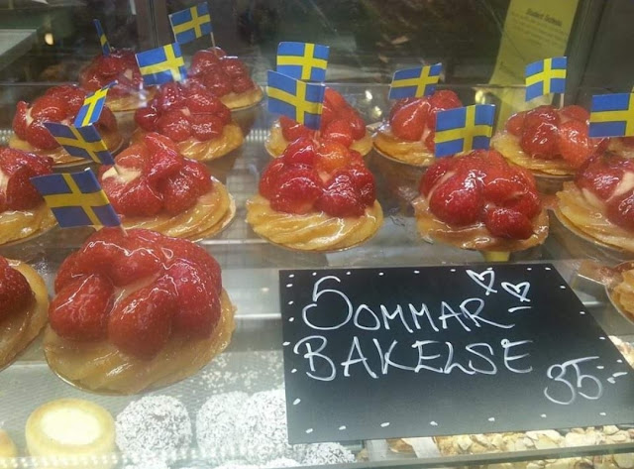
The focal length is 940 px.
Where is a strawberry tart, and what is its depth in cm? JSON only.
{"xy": [137, 311], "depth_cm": 42.7}
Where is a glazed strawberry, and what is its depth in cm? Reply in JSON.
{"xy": [82, 308], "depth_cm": 43.3}
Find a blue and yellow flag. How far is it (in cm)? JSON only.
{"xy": [76, 199], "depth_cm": 44.1}
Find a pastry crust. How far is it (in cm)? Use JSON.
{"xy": [132, 369], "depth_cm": 44.1}
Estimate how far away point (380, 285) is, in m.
0.502
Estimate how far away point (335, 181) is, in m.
0.554
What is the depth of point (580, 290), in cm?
51.7
